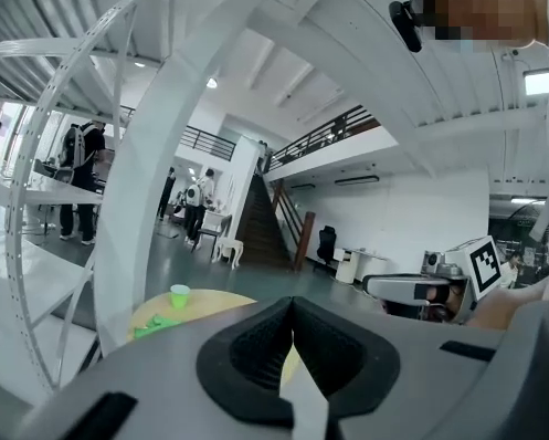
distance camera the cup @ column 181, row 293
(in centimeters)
58.9
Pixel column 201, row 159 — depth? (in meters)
5.866
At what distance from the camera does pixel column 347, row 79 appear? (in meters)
1.278
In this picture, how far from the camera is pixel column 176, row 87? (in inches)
25.6
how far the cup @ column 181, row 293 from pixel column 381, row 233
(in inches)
142.0
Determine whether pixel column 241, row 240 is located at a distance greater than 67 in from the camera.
yes
